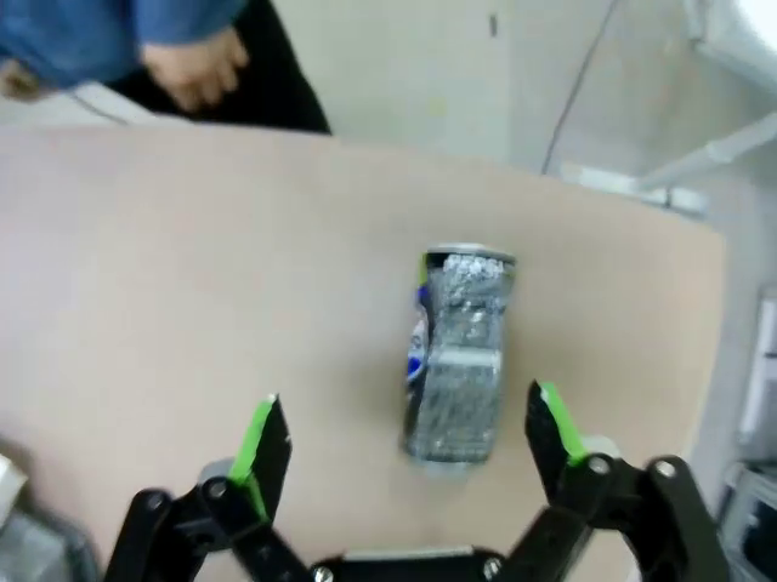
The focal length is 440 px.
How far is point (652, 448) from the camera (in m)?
0.245
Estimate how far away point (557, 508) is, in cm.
8.3
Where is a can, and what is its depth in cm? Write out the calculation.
Location: (468, 279)
Opposite edges: (445, 462), (469, 244)
Span in pixels = sqrt((469 - 445)^2 + (462 - 244)^2) = 219 px
True span ≈ 10.7 cm
Depth = focal length * true span / span in pixels = 440 * 10.7 / 219 = 21.5 cm
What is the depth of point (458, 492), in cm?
25.6
